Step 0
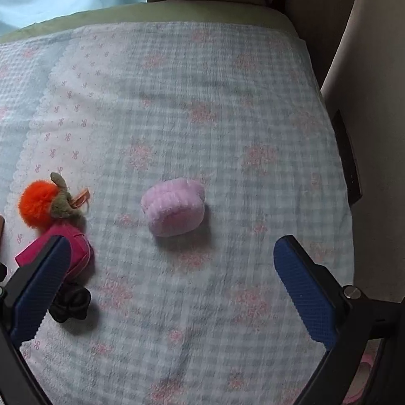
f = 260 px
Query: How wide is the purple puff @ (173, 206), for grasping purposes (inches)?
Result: 2.8 inches
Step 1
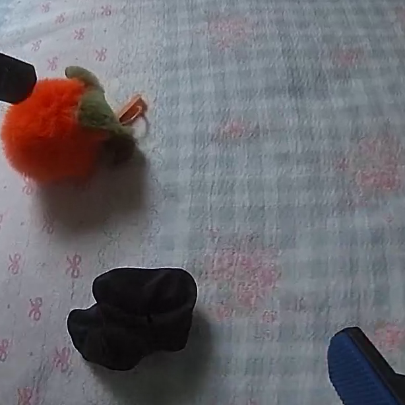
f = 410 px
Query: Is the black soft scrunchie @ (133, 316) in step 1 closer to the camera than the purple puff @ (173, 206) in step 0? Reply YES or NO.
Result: YES
